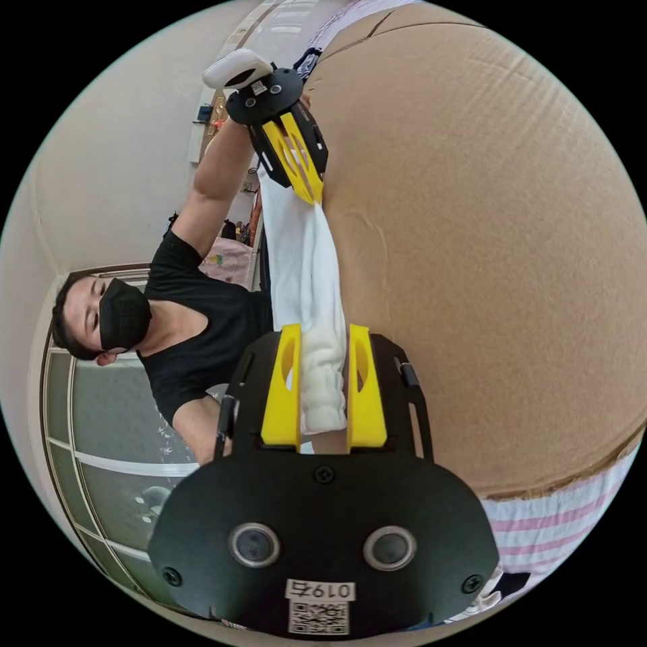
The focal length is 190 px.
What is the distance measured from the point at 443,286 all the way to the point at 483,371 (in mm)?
71

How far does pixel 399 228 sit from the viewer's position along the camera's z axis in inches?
6.44

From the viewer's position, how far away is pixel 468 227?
103 mm

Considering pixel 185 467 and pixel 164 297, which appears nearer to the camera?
pixel 164 297

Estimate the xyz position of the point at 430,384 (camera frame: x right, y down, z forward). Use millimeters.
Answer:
(92, 46, 141)

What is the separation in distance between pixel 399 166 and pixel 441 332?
178mm

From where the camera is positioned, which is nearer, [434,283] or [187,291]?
[434,283]

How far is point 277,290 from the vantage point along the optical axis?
46.5 centimetres

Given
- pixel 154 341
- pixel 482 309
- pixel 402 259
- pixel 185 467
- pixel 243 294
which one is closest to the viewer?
pixel 482 309

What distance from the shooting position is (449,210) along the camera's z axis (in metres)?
0.114

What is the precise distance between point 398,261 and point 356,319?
8.7cm

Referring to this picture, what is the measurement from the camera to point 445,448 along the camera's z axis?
0.122 meters

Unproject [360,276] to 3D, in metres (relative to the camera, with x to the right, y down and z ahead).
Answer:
(0.047, -0.064, 0.220)

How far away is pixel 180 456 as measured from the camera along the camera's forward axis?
3.684ft

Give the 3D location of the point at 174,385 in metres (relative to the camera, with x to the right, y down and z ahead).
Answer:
(-0.416, 0.156, 0.428)

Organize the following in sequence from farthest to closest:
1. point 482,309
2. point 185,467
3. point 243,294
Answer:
point 185,467, point 243,294, point 482,309

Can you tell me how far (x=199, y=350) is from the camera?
0.504m

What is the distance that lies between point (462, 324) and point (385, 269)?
0.317 feet

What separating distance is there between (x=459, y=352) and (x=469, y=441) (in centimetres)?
7.1

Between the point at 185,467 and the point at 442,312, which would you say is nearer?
the point at 442,312

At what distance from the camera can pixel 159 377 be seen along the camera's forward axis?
1.365 ft

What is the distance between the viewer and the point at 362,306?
0.721ft

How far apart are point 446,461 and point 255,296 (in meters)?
0.763
